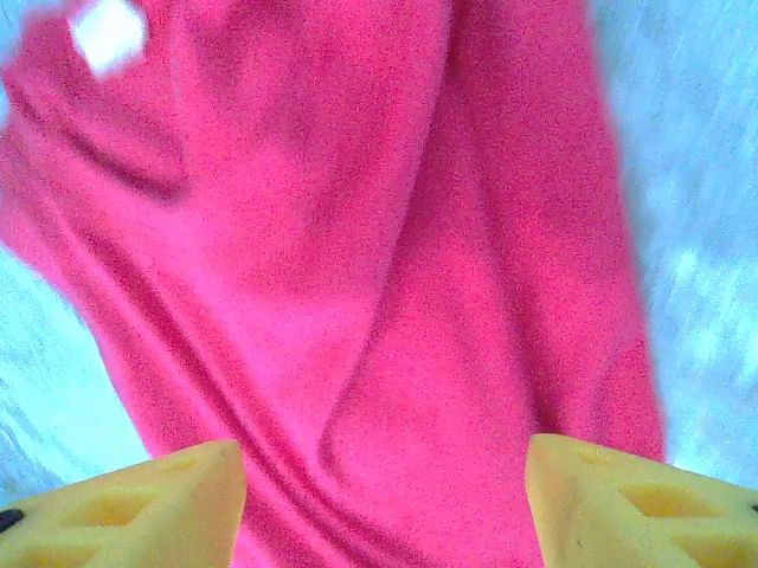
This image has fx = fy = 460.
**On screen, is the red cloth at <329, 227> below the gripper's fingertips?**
No

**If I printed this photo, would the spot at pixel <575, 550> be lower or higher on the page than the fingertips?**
Lower

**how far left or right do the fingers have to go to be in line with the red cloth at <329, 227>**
Left: 2cm

